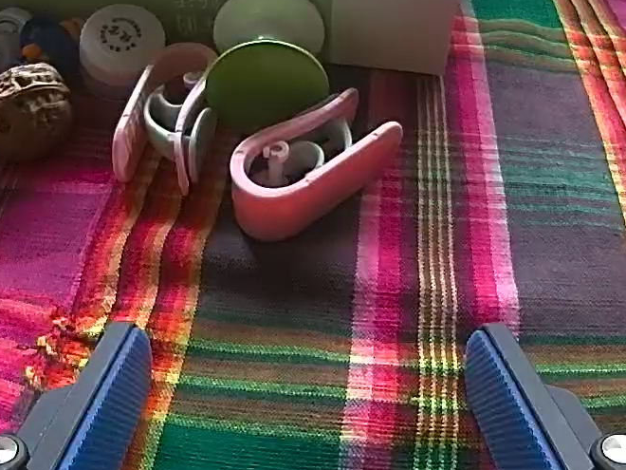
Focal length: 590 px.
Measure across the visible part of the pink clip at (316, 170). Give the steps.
Real size ≈ 2.5 cm
Edges: (283, 122), (338, 202)
Apparent size = √((338 - 283)² + (202 - 122)²) = 97 px
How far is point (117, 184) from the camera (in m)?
0.156
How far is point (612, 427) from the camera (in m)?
0.108
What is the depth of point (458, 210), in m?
0.150
